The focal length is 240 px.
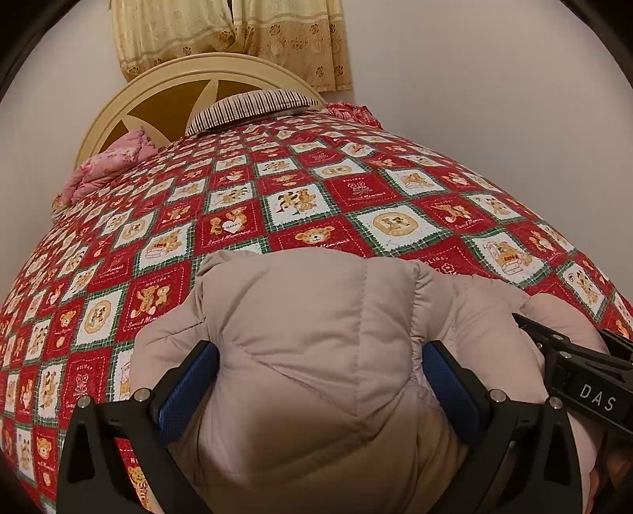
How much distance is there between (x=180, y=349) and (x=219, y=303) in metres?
0.03

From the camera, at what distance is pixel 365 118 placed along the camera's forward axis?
1.17 metres

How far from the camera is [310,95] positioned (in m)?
1.23

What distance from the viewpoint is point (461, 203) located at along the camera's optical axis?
290 mm

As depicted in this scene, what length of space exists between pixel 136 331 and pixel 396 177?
1.306 feet

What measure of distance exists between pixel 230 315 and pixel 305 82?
159.4cm

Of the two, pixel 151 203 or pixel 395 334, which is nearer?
pixel 395 334

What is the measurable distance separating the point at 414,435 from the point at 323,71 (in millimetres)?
1692

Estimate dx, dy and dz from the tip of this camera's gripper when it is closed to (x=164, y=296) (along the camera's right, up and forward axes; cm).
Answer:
(-15.9, 1.0, 8.5)

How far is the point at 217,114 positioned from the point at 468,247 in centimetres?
116.2

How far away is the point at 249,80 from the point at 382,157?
1222mm

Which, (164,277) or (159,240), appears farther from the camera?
(159,240)

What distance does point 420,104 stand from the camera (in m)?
1.20

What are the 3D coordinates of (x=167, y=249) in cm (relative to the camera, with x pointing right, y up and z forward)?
(-19.0, 2.9, 26.5)

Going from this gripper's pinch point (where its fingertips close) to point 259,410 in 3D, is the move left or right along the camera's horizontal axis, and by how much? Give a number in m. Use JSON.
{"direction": "left", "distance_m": 0.021}

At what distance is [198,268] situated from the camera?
24.1 centimetres

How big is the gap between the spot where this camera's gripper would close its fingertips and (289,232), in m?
0.16

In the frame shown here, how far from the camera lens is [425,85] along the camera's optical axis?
106.7cm

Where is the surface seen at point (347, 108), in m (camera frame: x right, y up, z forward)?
(0.178, 0.993, 1.235)

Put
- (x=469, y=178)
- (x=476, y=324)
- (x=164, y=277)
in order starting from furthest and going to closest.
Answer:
(x=469, y=178) → (x=164, y=277) → (x=476, y=324)

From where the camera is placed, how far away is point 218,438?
0.07 metres

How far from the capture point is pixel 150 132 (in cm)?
103.7

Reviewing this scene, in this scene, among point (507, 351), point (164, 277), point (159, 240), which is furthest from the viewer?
point (159, 240)

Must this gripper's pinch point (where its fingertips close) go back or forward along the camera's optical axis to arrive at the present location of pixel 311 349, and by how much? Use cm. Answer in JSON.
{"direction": "back", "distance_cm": 4.1}

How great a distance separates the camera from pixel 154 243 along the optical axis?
274 millimetres

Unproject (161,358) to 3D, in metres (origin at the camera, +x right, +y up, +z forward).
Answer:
(-0.078, -0.042, 0.098)
